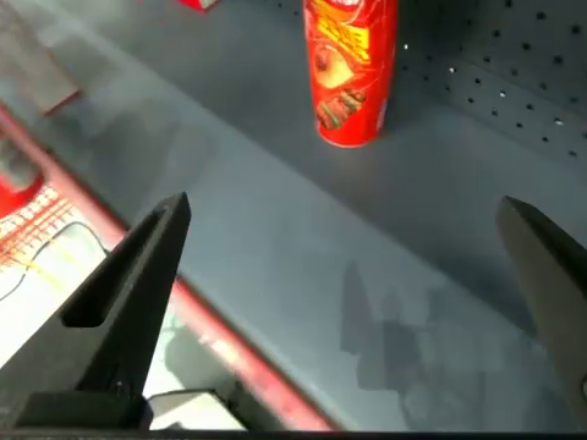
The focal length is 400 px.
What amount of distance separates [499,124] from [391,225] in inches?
5.22

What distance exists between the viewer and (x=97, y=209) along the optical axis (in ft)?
1.280

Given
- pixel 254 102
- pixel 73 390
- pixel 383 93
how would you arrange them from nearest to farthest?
pixel 73 390 < pixel 383 93 < pixel 254 102

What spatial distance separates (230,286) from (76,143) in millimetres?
238

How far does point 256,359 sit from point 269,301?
47 mm

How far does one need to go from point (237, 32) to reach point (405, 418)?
44.2 cm

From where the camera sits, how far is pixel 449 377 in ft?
0.954

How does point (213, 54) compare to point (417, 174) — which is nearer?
point (417, 174)

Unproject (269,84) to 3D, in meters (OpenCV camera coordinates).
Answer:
(-0.025, -0.147, 0.438)

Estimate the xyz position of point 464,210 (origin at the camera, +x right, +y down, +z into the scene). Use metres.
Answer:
(0.152, -0.008, 0.346)

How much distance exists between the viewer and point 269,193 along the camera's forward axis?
14.86 inches

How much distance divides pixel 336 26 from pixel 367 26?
21 mm

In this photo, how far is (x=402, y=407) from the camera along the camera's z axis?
0.285 meters

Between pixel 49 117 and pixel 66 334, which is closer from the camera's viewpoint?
pixel 66 334

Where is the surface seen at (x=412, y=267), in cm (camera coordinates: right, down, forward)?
(10.0, 3.9, 33.0)

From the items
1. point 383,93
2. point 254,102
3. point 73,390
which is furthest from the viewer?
point 254,102

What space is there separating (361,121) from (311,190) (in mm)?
77

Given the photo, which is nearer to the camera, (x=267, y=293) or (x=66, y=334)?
(x=66, y=334)

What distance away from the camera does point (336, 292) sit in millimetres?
328

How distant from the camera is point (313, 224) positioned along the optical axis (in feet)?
1.174

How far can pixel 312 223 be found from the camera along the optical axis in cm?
35.9

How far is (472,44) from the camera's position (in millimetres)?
309

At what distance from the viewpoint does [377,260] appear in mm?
336
